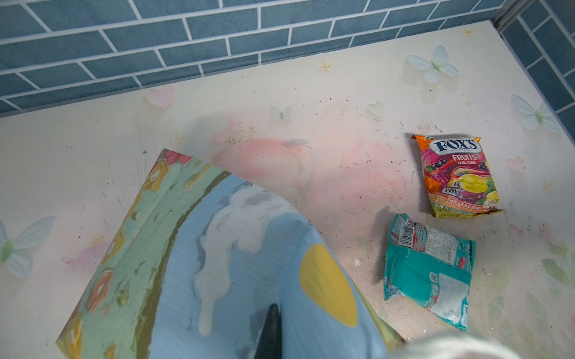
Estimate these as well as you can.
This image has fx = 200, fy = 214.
Where would you grab the orange fruit-print packet at column 457, row 173, its left or right side, to pull it in toward the middle of the image?
Answer: left
A hand reaching in from which edge of the photo is less likely to knock the teal packet at column 416, row 279, right or left?
Answer: left
Trimming the picture strip by strip from its top, does the orange fruit-print packet at column 457, row 173 survive longer than the teal packet at column 416, row 279?
Answer: no
In a Cartesian frame with y pointing up over the image, would subtracting the y of the teal packet at column 416, row 279 from the y of the orange fruit-print packet at column 457, row 173 give a negative or positive number?
Answer: positive
